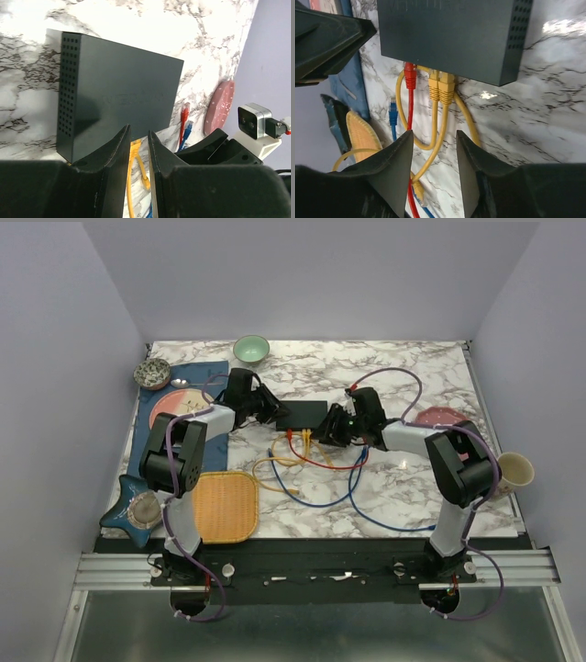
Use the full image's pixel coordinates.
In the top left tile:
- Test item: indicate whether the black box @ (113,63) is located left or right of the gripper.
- From what I can see, left.
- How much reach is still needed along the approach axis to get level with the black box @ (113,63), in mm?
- 42 mm in the pointing direction.
